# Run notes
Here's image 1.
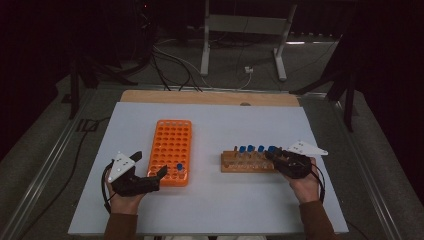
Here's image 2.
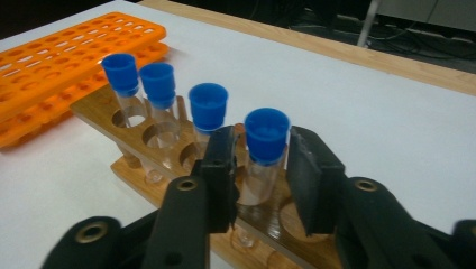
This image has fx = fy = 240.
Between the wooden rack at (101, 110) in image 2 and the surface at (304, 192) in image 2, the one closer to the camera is the surface at (304, 192) in image 2.
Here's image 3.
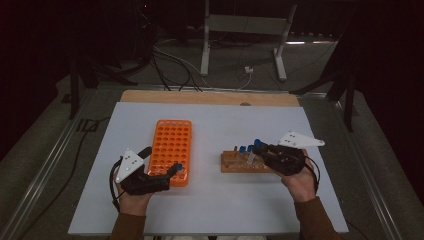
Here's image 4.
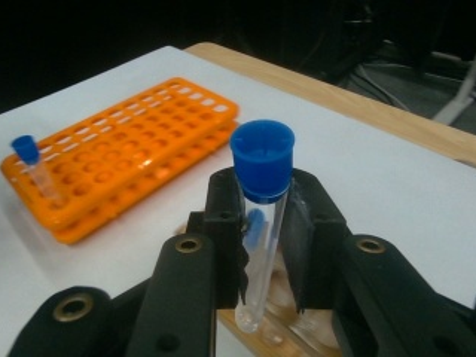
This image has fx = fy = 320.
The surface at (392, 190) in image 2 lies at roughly 8.2 inches from the camera.
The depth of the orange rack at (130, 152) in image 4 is 13.0 inches.
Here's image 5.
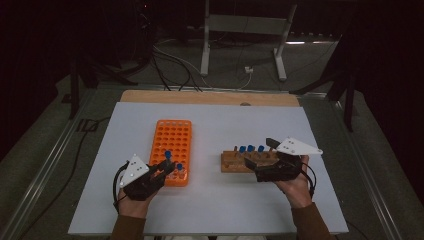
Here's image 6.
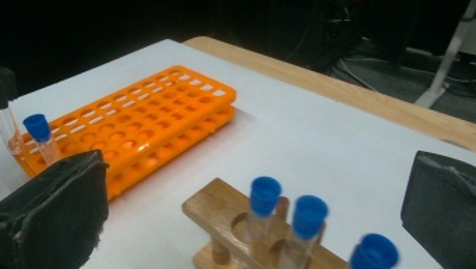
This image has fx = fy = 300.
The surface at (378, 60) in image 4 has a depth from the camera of 76.8 inches.
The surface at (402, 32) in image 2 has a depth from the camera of 68.0 inches.
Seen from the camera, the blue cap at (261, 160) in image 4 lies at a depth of 2.6 inches.
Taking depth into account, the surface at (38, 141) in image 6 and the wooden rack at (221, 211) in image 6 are 6.2 inches apart.
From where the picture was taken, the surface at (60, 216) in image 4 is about 10.7 inches away.
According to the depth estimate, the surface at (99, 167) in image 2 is 9.2 inches from the camera.
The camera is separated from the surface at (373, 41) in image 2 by 66.3 inches.
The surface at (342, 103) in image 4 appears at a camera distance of 20.0 inches.
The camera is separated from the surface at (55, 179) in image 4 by 11.9 inches.
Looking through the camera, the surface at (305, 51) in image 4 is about 60.9 inches away.
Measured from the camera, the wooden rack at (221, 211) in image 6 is 7.7 inches away.
